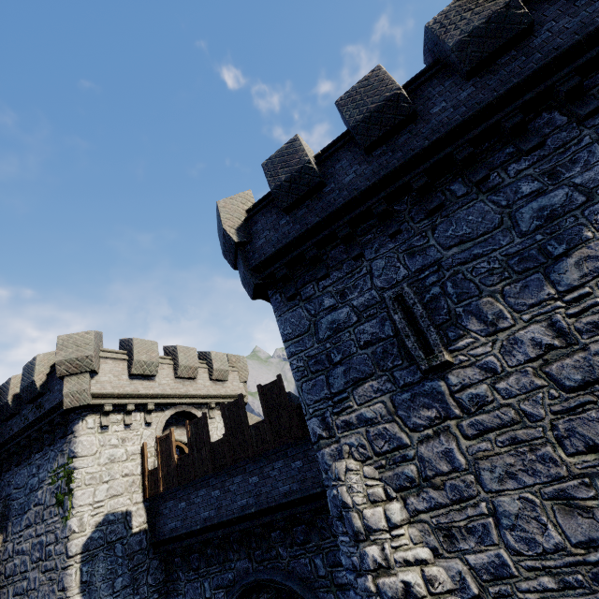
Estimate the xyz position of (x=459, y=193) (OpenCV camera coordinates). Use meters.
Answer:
(3.49, -2.32, 6.54)

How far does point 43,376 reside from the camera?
1341 cm

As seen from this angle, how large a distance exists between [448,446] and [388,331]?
7.80 feet

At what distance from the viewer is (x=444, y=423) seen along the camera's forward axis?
5.54 metres

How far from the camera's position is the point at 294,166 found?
8.03 metres

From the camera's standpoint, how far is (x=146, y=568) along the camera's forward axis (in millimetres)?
11539

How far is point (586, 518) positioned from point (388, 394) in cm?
319

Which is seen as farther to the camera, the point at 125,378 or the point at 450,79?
the point at 125,378

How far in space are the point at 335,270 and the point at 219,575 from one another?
11605 mm

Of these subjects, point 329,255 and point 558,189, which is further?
point 329,255

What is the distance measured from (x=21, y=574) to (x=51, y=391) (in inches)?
261

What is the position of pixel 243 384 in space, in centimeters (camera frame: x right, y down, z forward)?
(-386, 586, 2073)

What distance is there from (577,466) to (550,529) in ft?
3.34

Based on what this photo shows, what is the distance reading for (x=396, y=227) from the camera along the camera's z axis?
6.89m

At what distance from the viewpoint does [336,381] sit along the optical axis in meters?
6.86

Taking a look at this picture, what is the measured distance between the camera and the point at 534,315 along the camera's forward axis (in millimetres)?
5266

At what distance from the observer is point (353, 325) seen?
7008mm

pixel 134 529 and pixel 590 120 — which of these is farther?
pixel 134 529

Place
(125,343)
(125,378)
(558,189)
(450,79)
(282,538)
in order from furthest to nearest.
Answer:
(125,343)
(125,378)
(282,538)
(450,79)
(558,189)

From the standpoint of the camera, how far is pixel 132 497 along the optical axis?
1233 centimetres

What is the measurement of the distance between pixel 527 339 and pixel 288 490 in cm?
826

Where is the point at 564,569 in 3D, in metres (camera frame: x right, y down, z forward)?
(3.81, 3.87, 4.30)

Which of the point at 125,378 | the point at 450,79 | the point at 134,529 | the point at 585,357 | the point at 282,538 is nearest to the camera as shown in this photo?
the point at 585,357
